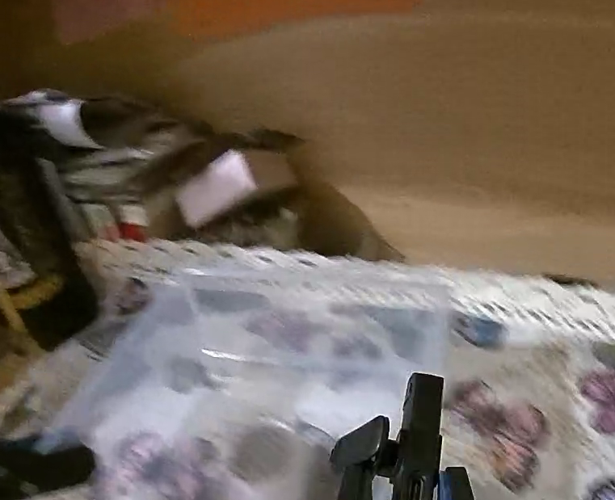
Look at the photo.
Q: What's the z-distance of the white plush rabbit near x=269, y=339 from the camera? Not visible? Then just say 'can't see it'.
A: can't see it
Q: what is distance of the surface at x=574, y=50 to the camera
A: Around 281 mm.
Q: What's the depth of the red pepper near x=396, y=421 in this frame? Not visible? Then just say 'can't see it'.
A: can't see it
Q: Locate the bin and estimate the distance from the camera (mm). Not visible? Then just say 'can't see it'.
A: x=266, y=353, 318 mm
